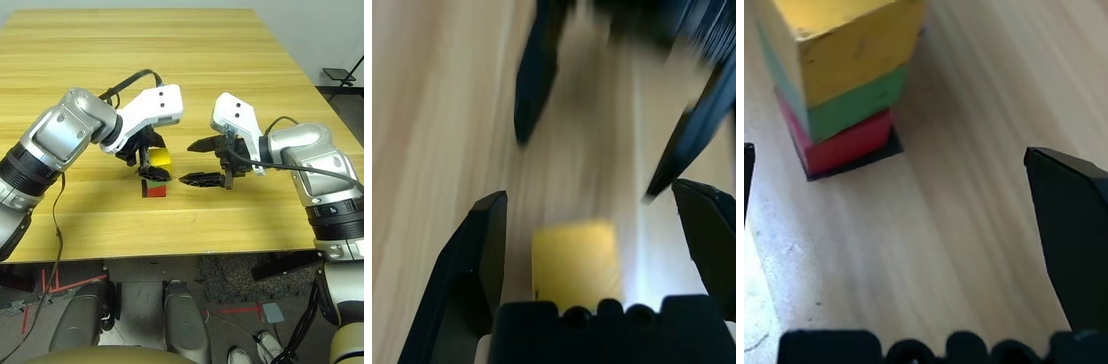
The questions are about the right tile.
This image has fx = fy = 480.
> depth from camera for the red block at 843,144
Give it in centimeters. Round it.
20 centimeters
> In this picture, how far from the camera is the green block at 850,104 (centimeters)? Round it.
17 centimeters
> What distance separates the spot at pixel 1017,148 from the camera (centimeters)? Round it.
24 centimeters
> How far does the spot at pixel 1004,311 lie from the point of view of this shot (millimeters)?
219 millimeters
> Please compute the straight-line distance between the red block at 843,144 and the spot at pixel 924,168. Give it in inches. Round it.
2 inches
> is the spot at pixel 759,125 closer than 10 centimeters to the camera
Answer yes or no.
no
